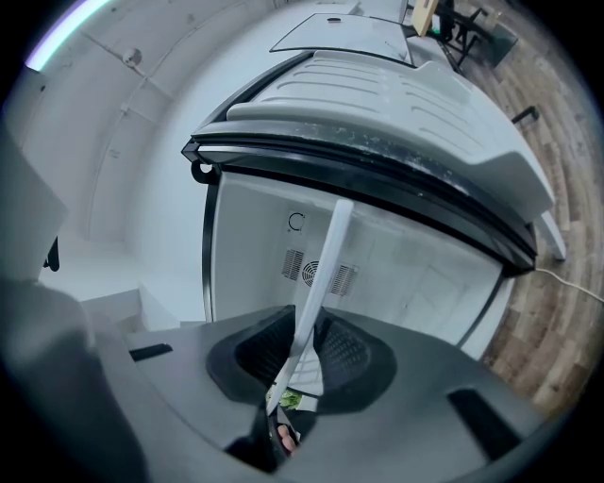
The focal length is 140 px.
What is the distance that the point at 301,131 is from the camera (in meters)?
0.082

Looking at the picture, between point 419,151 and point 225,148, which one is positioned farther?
point 225,148

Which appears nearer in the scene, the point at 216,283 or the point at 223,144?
the point at 223,144

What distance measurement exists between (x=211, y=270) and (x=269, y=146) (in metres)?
0.182

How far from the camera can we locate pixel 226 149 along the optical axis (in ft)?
0.327

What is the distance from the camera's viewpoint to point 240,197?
186 mm

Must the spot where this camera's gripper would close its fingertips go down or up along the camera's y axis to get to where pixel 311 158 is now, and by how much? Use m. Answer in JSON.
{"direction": "up", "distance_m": 0.108}

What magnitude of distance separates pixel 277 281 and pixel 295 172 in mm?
356

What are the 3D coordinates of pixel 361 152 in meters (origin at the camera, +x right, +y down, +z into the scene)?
(0.037, -0.055, 0.076)

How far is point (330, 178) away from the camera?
100 mm

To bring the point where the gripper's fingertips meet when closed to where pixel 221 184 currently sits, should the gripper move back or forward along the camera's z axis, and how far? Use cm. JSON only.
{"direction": "forward", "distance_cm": 4.8}

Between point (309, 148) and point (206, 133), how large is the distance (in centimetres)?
9.9

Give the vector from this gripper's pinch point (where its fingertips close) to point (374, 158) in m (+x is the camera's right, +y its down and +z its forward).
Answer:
(0.052, -0.104, -0.030)

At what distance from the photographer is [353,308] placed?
371 millimetres

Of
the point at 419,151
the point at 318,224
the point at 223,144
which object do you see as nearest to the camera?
the point at 419,151

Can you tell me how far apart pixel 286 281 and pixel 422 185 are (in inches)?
15.13

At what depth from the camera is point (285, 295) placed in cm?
41.3

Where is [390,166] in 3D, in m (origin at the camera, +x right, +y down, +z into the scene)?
(0.055, -0.047, 0.075)

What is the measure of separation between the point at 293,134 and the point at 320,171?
31 millimetres

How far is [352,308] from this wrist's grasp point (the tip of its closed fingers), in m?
0.334

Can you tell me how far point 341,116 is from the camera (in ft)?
0.268

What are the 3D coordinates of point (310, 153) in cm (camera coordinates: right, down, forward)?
(0.5, -6.0, 8.8)

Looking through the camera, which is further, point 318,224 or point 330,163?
point 318,224

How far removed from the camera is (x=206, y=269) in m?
0.188

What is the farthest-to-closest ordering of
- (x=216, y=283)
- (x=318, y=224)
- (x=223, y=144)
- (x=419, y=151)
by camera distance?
(x=318, y=224), (x=216, y=283), (x=223, y=144), (x=419, y=151)

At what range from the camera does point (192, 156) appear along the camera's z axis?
0.112m
